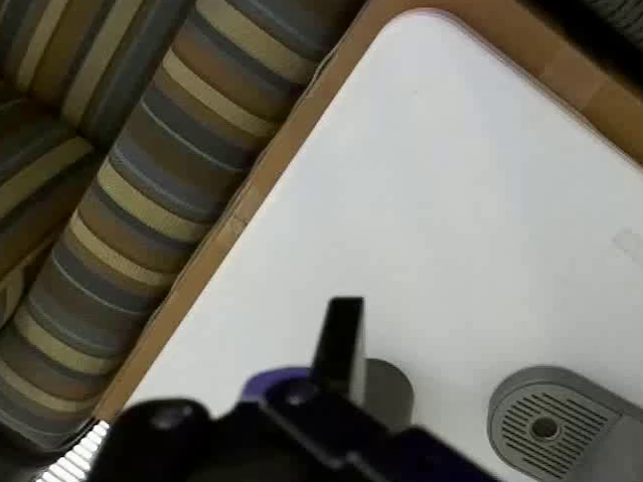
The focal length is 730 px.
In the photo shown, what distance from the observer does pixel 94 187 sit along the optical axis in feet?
2.618

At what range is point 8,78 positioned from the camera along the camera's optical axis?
94.9 cm

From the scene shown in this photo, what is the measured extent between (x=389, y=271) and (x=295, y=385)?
55.3 centimetres

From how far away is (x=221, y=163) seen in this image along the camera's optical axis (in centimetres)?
73.8

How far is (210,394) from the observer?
0.769 meters

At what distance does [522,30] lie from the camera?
56.8cm

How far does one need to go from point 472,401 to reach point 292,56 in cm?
36.8

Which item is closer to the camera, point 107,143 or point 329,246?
point 329,246

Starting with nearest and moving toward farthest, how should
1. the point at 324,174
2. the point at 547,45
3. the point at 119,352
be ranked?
the point at 547,45 < the point at 324,174 < the point at 119,352

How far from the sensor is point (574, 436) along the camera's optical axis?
0.639m

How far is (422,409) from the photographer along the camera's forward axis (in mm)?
712

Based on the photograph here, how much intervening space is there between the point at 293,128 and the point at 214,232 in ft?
0.474

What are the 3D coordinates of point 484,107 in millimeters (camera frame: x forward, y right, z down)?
(588, 134, -110)

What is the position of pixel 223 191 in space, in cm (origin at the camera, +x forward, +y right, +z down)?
(75.6, -9.6, -5.0)

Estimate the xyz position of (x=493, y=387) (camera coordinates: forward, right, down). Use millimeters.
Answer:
(684, 164, 141)

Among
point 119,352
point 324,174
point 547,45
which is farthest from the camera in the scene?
point 119,352

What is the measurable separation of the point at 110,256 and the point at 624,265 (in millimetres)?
518

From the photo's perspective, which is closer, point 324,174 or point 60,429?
point 324,174

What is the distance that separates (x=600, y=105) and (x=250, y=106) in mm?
322

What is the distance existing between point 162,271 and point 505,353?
371 millimetres

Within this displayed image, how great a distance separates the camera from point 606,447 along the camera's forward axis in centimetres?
60.6

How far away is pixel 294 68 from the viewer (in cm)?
68.6

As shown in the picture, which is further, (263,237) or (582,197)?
(263,237)
